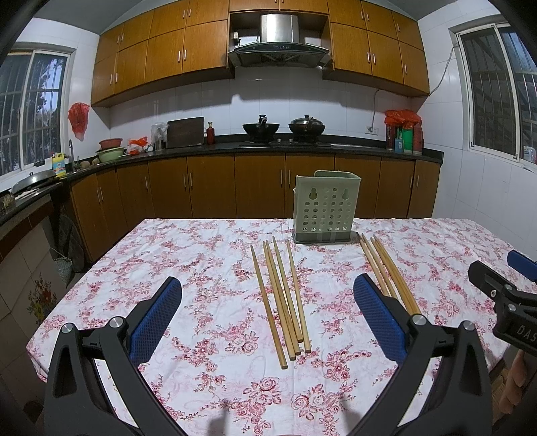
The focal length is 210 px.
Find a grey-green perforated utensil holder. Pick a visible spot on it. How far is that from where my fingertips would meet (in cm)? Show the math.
Where the fingertips would meet: pixel (267, 271), depth ≈ 13.1 cm
Grey-green perforated utensil holder: pixel (325, 197), depth ≈ 39.0 cm
Ahead = object depth − fingertip depth = 39.0 − 13.1 = 25.9 cm
Right of the fingertips ≈ 11.2 cm
Down from the fingertips ≈ -7.4 cm
Straight-line distance = √(ahead² + right² + down²) = √(25.9² + 11.2² + (-7.4)²) = 29.2 cm
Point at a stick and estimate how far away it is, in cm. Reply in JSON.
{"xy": [293, 270], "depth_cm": 33.7}
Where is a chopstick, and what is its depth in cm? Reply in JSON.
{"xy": [265, 249], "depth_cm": 40.6}
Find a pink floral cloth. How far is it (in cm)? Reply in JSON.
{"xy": [213, 370], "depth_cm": 17.0}
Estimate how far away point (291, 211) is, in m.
1.614
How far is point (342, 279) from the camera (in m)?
0.314
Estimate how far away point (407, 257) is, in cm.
36.1
